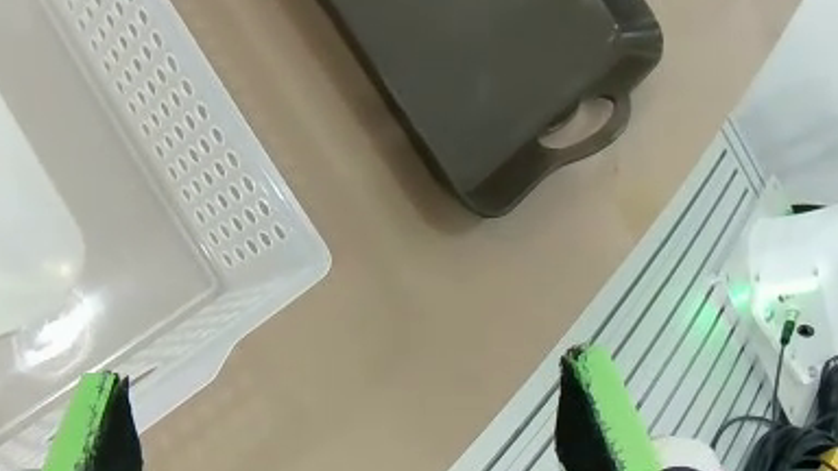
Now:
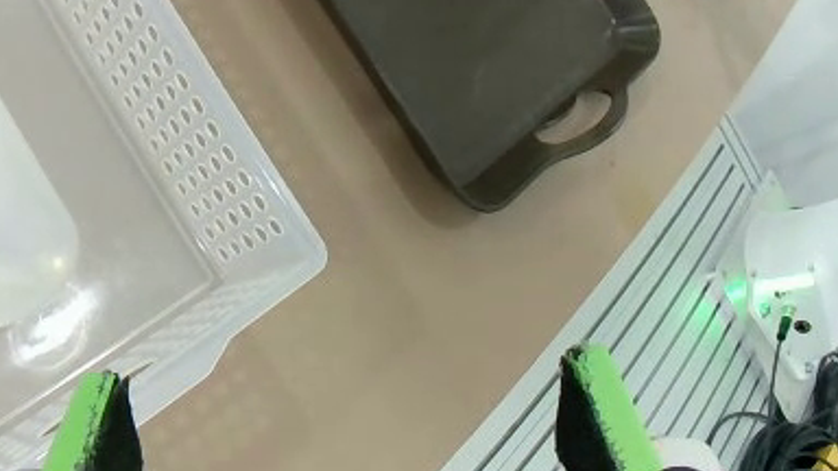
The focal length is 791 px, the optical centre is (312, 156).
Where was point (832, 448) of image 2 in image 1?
[836, 451]
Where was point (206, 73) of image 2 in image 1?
[210, 79]
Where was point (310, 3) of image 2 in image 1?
[314, 9]
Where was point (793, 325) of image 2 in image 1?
[796, 330]
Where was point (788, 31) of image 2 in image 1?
[791, 35]
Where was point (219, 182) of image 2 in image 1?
[223, 187]
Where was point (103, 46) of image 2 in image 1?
[108, 53]
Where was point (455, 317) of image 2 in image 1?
[458, 322]
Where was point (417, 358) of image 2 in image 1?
[421, 363]
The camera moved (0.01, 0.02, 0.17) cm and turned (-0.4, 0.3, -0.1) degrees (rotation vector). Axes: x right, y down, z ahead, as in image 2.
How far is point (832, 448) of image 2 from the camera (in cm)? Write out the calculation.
Same point in image 1: (836, 451)
Lens distortion: too large to triangulate
Depth by eye: about 76.2 cm
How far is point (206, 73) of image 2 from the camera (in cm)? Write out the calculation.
Same point in image 1: (210, 79)
Lens distortion: small
Corrected for the turn = (210, 79) rotated by (0.4, -0.3, 0.1) degrees = (206, 73)
Parallax in x = 206 - 206 = 0 px, too small to triangulate
Depth by eye: about 31.6 cm
